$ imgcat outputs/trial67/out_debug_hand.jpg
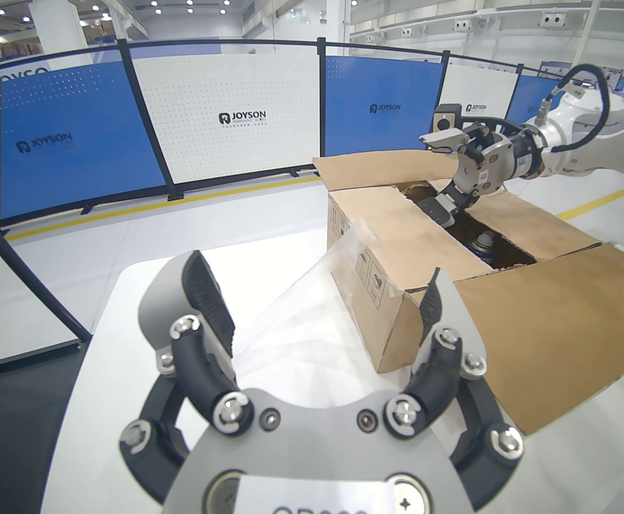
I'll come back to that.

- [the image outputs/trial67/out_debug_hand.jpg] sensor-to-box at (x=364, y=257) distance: 0.28 m.
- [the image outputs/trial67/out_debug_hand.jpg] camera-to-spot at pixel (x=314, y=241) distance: 0.54 m.
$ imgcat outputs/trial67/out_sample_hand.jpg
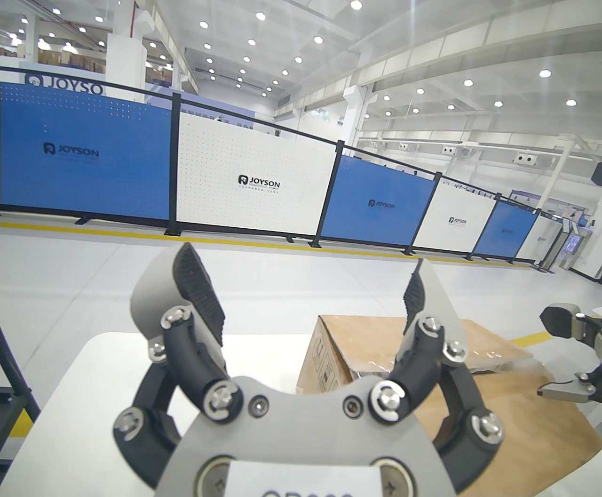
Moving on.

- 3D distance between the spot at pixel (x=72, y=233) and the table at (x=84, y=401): 2.16 m.
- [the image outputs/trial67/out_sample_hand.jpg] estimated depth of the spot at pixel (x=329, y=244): 2.79 m.
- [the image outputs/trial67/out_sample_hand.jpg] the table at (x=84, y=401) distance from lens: 0.29 m.
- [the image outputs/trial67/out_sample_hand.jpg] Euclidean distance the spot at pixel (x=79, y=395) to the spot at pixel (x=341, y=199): 2.48 m.
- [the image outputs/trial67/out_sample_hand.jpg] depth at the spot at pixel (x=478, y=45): 5.92 m.
